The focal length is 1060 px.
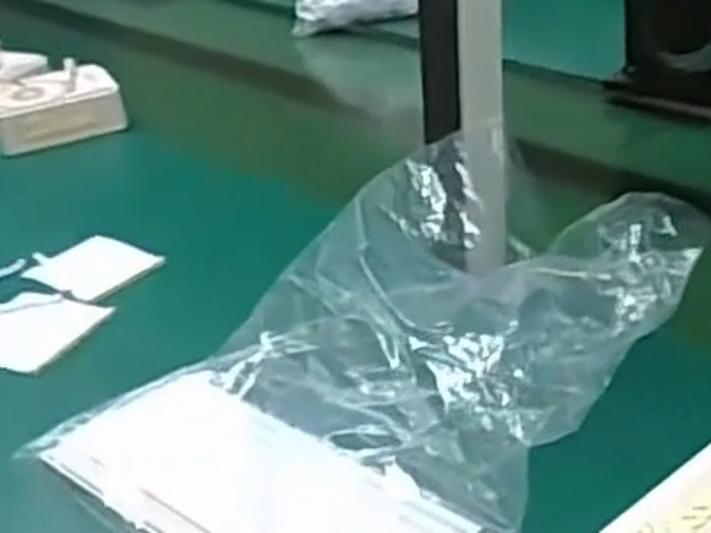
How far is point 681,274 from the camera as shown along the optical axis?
0.574 m

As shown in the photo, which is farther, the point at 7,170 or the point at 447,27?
the point at 7,170

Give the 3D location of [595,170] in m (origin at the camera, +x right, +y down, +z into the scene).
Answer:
(0.267, -0.108, 1.162)

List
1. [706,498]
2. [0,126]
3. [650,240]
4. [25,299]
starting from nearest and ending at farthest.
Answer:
[706,498]
[650,240]
[25,299]
[0,126]

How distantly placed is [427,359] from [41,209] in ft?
1.982

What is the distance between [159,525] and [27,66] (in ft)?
2.478

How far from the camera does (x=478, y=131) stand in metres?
0.701

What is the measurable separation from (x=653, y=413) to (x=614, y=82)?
0.364 m

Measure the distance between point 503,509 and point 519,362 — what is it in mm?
76

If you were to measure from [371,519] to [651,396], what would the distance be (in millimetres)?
668

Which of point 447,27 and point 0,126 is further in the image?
point 0,126

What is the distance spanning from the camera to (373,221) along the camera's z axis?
653mm

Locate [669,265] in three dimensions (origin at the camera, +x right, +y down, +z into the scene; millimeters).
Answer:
(177, -1, 582)

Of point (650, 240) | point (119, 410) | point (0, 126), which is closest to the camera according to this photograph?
point (650, 240)

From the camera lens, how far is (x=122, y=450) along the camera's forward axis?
24.32 inches

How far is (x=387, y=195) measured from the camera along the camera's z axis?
66.2cm

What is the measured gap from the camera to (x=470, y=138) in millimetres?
701

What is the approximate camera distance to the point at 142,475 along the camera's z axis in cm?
59.9

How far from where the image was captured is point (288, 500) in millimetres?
564

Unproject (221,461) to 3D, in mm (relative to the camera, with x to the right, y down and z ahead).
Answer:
(-73, 108, 595)

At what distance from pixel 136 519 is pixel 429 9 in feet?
1.176

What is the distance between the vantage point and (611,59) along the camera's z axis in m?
1.111

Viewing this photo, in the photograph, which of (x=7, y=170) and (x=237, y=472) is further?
(x=7, y=170)
